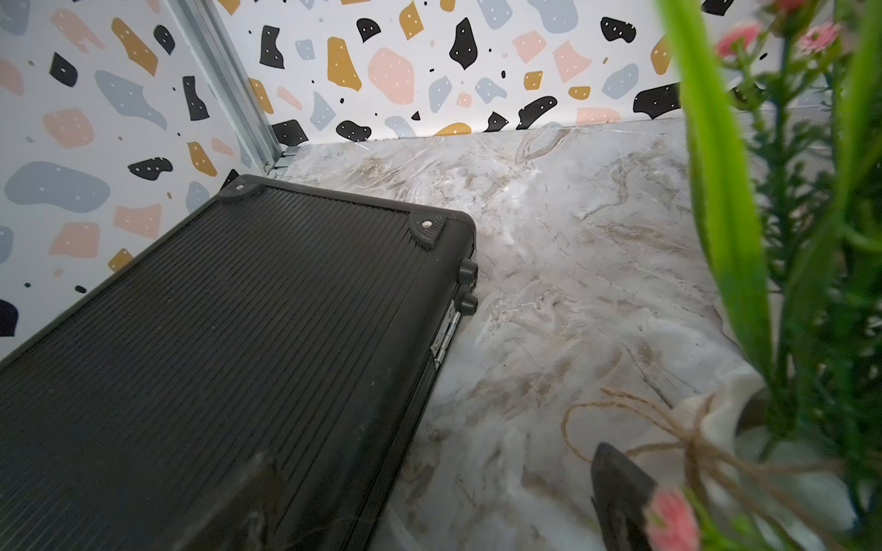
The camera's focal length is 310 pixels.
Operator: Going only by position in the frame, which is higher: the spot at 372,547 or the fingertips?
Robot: the fingertips
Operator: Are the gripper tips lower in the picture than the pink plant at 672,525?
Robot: no
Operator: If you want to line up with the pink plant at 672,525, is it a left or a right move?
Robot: right
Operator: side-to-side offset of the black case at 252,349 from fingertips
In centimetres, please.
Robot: left 8.8 cm
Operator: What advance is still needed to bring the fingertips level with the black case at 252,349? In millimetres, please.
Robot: 57 mm
